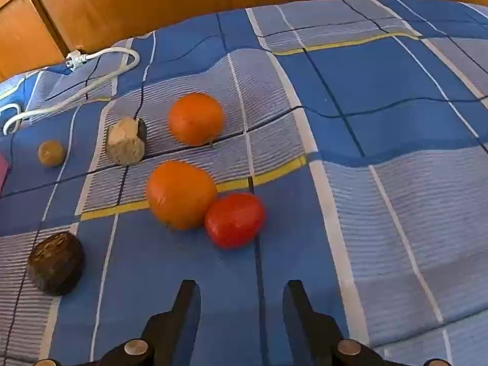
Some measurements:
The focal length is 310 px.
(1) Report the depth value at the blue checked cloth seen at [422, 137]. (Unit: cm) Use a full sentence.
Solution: The camera is separated from the blue checked cloth seen at [422, 137] by 17.6 cm.
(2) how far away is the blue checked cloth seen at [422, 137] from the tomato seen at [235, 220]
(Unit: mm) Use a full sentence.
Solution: Going straight from the tomato seen at [235, 220] to the blue checked cloth seen at [422, 137] covers 137 mm.
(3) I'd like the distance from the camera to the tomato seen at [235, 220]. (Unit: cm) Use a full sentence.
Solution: In camera coordinates, the tomato seen at [235, 220] has a depth of 15.1 cm.
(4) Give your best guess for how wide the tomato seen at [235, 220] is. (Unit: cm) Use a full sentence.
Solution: The span of the tomato seen at [235, 220] from edge to edge is 3.0 cm.
